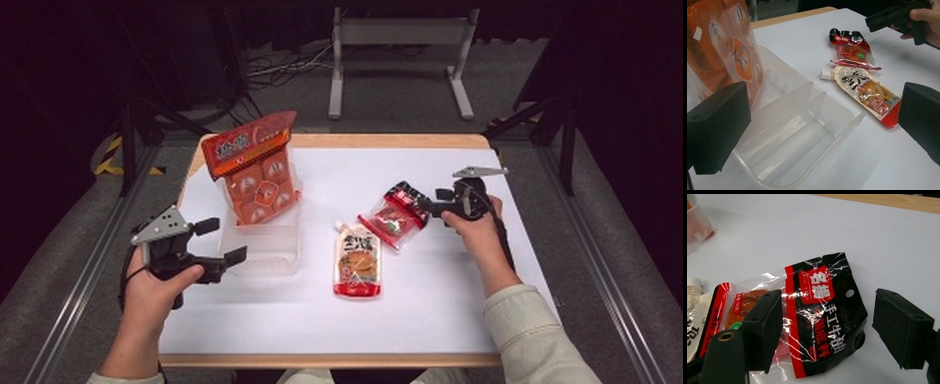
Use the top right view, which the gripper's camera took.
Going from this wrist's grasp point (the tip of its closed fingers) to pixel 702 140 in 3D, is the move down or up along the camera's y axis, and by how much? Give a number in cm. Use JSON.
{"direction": "down", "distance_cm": 2.1}

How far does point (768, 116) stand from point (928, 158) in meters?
0.245

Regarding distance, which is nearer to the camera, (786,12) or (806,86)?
(806,86)

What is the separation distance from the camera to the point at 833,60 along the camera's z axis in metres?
0.405

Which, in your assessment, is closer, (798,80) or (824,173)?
(824,173)

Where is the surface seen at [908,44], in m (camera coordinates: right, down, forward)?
(0.299, -0.157, 0.535)

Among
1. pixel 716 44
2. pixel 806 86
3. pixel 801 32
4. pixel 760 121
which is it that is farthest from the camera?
pixel 801 32

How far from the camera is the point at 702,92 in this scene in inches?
6.31

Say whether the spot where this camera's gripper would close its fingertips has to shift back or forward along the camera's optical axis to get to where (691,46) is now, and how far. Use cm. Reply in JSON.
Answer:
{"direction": "forward", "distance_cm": 2.9}

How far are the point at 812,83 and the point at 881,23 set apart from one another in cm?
26.7

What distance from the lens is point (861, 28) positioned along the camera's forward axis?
1.854ft

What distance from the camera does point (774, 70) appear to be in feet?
0.983

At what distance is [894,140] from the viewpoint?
0.893 feet

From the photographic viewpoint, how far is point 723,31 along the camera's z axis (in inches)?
6.90

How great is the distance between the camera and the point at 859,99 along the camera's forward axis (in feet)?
1.019

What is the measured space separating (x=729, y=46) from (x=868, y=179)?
234mm

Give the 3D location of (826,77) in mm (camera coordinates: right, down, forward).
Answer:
(26, -35, 340)

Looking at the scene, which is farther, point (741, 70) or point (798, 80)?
point (798, 80)

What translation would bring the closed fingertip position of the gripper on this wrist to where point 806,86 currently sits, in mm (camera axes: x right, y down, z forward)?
(-14, -7, 129)

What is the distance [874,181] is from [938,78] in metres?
0.344

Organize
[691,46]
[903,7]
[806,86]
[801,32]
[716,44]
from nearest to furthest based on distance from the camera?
[691,46]
[716,44]
[806,86]
[903,7]
[801,32]

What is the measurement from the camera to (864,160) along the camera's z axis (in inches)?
9.41

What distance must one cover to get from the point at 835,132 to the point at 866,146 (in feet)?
0.168

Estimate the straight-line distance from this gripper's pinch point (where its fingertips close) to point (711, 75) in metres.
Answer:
0.113

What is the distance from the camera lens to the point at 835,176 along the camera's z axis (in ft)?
0.716

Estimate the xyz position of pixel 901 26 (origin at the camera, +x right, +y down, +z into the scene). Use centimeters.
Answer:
(20.2, -15.7, 39.1)

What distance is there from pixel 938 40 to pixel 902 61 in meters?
0.088
